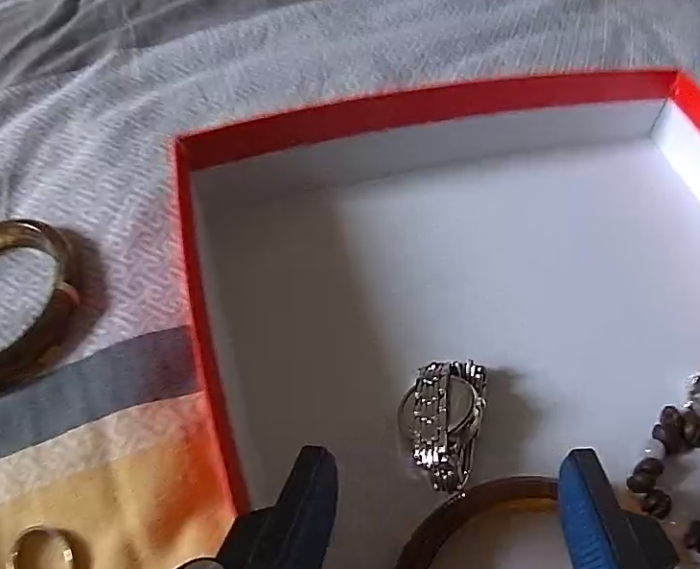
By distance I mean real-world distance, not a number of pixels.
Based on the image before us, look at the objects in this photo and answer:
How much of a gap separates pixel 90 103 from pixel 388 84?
144 millimetres

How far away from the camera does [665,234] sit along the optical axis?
0.683 feet

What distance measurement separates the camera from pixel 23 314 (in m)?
0.187

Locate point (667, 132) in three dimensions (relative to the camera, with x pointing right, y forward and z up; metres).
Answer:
(0.139, 0.231, 0.070)

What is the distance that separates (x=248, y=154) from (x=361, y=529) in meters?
0.123

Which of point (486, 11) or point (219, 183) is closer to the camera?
point (219, 183)

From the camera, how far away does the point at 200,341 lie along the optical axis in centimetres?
14.2

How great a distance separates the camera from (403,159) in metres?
0.216

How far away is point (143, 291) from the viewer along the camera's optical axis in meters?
0.191

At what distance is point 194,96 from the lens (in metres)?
0.258

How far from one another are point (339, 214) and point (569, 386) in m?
0.099

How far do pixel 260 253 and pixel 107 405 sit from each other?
0.072m

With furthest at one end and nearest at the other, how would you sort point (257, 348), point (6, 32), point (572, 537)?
point (6, 32)
point (257, 348)
point (572, 537)

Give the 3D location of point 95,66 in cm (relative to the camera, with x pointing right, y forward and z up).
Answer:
(-13.8, 27.9, 11.4)

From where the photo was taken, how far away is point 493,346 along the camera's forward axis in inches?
7.08

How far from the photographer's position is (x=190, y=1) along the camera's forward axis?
32.1 centimetres

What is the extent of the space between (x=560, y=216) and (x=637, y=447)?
0.093 m

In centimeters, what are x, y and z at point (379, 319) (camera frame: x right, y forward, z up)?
(0.9, 18.6, -1.1)

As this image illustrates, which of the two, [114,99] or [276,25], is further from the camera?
[276,25]

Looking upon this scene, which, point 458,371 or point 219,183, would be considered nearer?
point 458,371

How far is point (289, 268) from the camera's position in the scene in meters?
0.197

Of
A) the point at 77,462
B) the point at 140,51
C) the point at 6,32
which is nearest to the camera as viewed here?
the point at 77,462

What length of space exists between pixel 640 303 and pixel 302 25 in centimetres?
22.1
